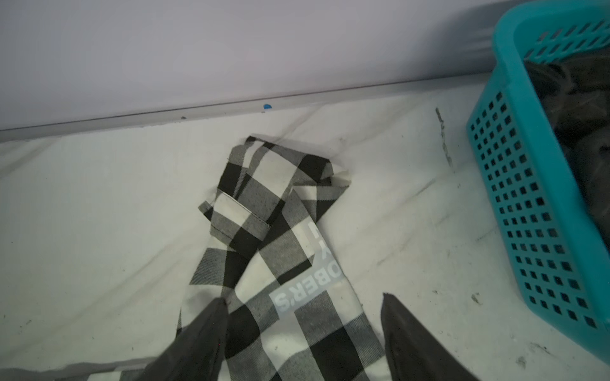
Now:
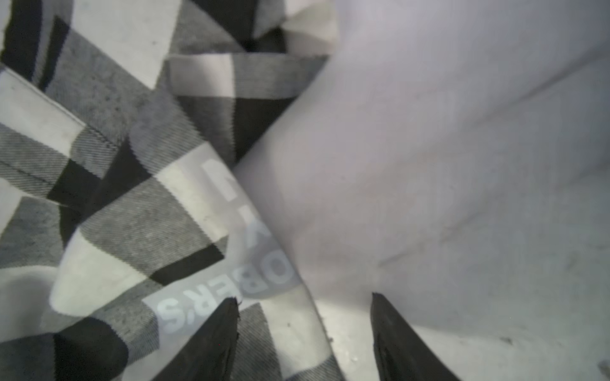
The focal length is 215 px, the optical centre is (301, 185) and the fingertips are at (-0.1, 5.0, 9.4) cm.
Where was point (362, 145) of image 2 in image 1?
[363, 214]
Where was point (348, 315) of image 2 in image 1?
[368, 291]
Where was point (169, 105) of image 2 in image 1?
[299, 203]
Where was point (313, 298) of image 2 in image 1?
[351, 284]
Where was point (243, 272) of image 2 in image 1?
[319, 273]
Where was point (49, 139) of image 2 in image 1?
[236, 219]
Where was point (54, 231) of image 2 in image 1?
[220, 265]
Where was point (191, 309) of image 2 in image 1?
[292, 298]
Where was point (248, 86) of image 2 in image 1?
[322, 196]
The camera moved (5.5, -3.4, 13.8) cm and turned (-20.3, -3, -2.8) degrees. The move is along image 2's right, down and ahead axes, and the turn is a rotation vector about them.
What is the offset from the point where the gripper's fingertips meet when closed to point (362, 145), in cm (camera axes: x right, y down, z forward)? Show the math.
Same point in image 1: (363, 214)
Lens distortion: small
Corrected for the turn = (363, 214) rotated by (20.3, 3, 2.8) degrees = (377, 140)
Parallax in x = 377 − 362 = 15 px
Pixels from centre = 377 − 301 = 76 px
Depth = (focal length × move right − pixels from centre × move ahead) / parallax = (215 × 5.5 − 76 × 13.8) / 15 = (1182.5 − 1048.8) / 15 = 133.7 / 15 = 8.9 cm
Right of the camera = (x − centre x) × depth / focal length = (362 − 301) × 8.9 / 215 = 2.5 cm
Down from the camera = (y − centre y) × depth / focal length = (145 − 185) × 8.9 / 215 = -1.7 cm
Offset = (right, down, depth) − fingertips = (2.5, -1.7, 8.9) − (-0.1, 5.0, 9.4) = (2.6, -6.7, -0.5) cm
Would the fingertips close on that exact spot? no
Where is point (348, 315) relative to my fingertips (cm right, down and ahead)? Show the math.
Same point in image 1: (368, 291)
Lens distortion: small
Corrected for the turn = (368, 291) rotated by (20.3, 3, 2.8) degrees = (370, 211)
Parallax in y = 211 − 315 = -104 px
Pixels from centre = 211 − 185 = 26 px
Depth = (focal length × move down − pixels from centre × move ahead) / parallax = (215 × (-3.4) − 26 × 13.8) / (-104) = (-731 − 358.8) / (-104) = -1089.8 / (-104) = 10.5 cm
Right of the camera ≈ 2.3 cm
Down from the camera ≈ 6.0 cm
Offset = (right, down, depth) − fingertips = (2.3, 6.0, 10.5) − (-0.1, 5.0, 9.4) = (2.4, 1.0, 1.1) cm
Would the fingertips close on that exact spot? maybe
